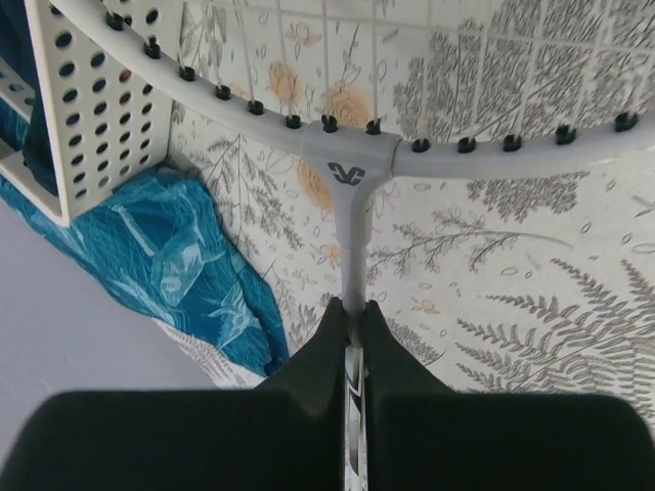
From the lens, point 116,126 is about 256 millimetres away.
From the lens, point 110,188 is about 292 millimetres away.
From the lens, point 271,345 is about 393 millimetres away.
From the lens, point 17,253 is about 534 millimetres away.
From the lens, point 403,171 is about 90 millimetres away.
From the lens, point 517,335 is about 227 millimetres away.
